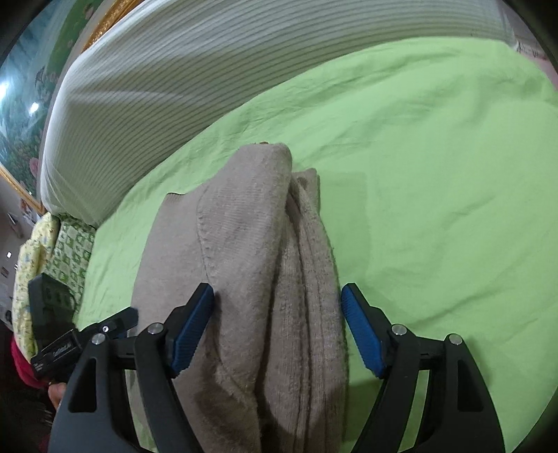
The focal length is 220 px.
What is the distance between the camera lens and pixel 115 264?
381mm

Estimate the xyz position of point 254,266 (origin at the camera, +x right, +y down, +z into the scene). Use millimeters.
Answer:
(-11, 18, 109)

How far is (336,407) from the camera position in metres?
0.079

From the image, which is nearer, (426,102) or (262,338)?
(262,338)

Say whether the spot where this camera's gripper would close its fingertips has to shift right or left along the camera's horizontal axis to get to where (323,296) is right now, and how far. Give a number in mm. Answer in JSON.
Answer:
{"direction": "right", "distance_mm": 25}

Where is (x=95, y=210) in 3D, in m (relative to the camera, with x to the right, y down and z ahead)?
(-0.593, -0.068, 0.513)

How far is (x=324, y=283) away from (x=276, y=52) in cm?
33.7

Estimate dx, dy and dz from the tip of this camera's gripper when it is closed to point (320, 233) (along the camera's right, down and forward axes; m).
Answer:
(0.027, -0.035, 0.004)

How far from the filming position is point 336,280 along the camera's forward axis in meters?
0.120

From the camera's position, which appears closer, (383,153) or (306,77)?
(383,153)

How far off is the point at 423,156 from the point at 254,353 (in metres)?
0.171

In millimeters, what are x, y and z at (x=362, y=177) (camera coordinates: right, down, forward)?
(65, -40, 151)

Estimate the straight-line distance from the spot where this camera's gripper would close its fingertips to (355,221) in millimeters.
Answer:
68

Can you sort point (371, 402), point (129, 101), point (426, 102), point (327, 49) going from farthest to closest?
1. point (129, 101)
2. point (327, 49)
3. point (426, 102)
4. point (371, 402)

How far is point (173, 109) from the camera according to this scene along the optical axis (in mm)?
315

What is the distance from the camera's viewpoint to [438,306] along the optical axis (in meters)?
0.080

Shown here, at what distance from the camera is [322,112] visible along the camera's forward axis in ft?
0.727

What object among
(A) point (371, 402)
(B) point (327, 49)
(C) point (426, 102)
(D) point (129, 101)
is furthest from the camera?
(D) point (129, 101)

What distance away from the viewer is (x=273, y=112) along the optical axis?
0.895ft

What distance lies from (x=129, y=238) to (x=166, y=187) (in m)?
0.149

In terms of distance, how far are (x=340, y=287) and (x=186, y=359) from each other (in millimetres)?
93

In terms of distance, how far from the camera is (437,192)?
10.9cm

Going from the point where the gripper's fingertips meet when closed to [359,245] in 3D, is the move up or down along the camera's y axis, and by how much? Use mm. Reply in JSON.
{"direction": "up", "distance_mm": 27}

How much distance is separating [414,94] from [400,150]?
9.4 cm

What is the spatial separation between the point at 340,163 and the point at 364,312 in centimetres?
12.8

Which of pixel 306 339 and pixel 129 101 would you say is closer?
pixel 306 339

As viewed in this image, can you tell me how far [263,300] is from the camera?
10.2cm
